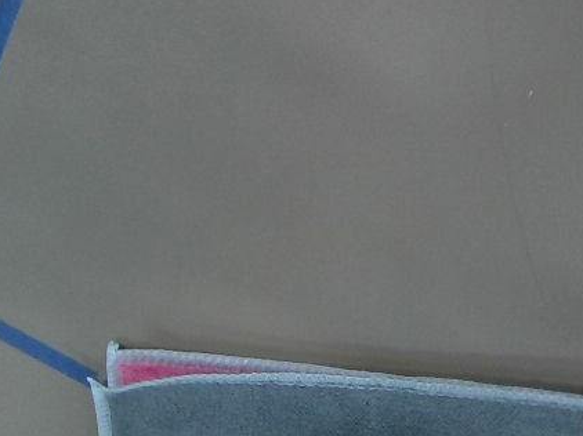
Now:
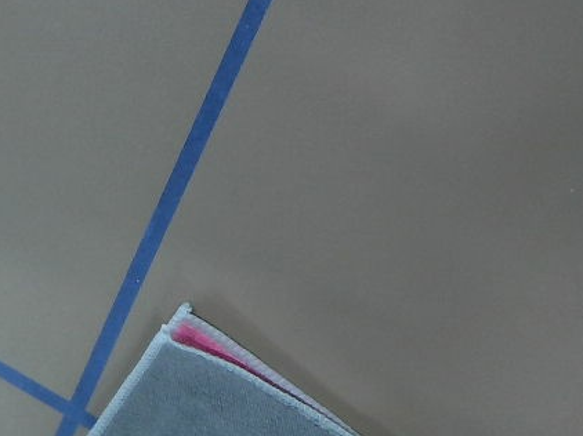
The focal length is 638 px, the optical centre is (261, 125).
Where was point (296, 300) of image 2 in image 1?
[167, 125]
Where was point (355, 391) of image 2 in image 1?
[239, 234]
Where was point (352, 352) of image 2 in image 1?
[235, 187]
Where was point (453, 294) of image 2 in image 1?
[352, 108]
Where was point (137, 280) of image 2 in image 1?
out of view
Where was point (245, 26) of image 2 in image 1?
out of view
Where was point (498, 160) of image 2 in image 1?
out of view
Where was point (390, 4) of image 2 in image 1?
out of view
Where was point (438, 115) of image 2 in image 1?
out of view
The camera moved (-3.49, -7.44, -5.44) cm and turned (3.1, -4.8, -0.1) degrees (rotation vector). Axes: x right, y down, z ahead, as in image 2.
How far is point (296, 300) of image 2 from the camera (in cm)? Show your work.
Same point in image 1: (167, 125)
Lens distortion: small
Corrected for the turn = (167, 125) rotated by (-3.1, 4.8, 0.1) degrees = (221, 159)
Parallax in y = 159 − 300 = -141 px
Pixels from centre = 159 − 125 = 34 px
Depth = (focal length × move down − pixels from centre × move ahead) / parallax = (638 × (-7.44) − 34 × (-5.44)) / (-141) = (-4746.72 − (-184.96)) / (-141) = -4561.76 / (-141) = 32.4 cm
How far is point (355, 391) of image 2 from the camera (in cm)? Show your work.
Same point in image 1: (239, 234)
Lens distortion: small
Corrected for the turn = (239, 234) rotated by (-3.1, 4.8, 0.1) degrees = (292, 270)
Parallax in y = 270 − 391 = -121 px
Pixels from centre = 270 − 125 = 145 px
Depth = (focal length × move down − pixels from centre × move ahead) / parallax = (638 × (-7.44) − 145 × (-5.44)) / (-121) = (-4746.72 − (-788.8)) / (-121) = -3957.92 / (-121) = 32.7 cm
